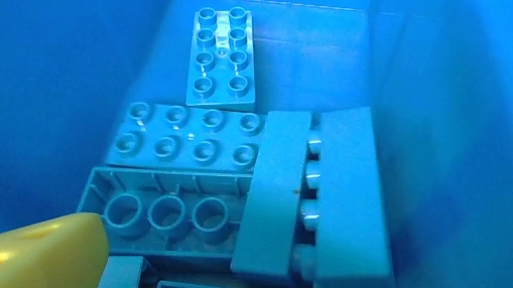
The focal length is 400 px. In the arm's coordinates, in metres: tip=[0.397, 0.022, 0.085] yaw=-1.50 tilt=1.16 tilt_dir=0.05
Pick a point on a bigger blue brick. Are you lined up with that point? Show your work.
Bigger blue brick: pixel (169, 218)
Where the gripper would land if lowered vertically: (294, 266)
Offset right in the picture ≈ -0.044 m
Offset up in the picture ≈ 0.023 m
Picture right, in the arm's axes = (cos(yaw), sin(yaw)) = (cos(-1.50), sin(-1.50)) = (0.071, -0.997)
Picture up, in the arm's axes = (-sin(yaw), cos(yaw)) = (0.997, 0.071)
Move = offset right × picture right + offset up × picture up = -0.044 × (0.071, -0.997) + 0.023 × (0.997, 0.071) = (0.020, 0.046) m
Target = tip + move = (0.397, 0.022) + (0.020, 0.046) = (0.417, 0.068) m
Length of the move = √(0.020² + 0.046²) = 0.050 m
Lined up (within 0.02 m)? 0.050 ≥ 0.02, so no
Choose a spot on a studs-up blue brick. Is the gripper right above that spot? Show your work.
Studs-up blue brick: pixel (222, 59)
Where the gripper would land if lowered vertically: (294, 266)
Offset right in the picture ≈ -0.034 m
Offset up in the picture ≈ 0.100 m
Picture right, in the arm's axes = (cos(yaw), sin(yaw)) = (cos(-1.50), sin(-1.50)) = (0.071, -0.997)
Picture up, in the arm's axes = (-sin(yaw), cos(yaw)) = (0.997, 0.071)
Move = offset right × picture right + offset up × picture up = -0.034 × (0.071, -0.997) + 0.100 × (0.997, 0.071) = (0.097, 0.041) m
Target = tip + move = (0.397, 0.022) + (0.097, 0.041) = (0.494, 0.063) m
Length of the move = √(0.097² + 0.041²) = 0.105 m
Lined up (within 0.02 m)? 0.105 ≥ 0.02, so no
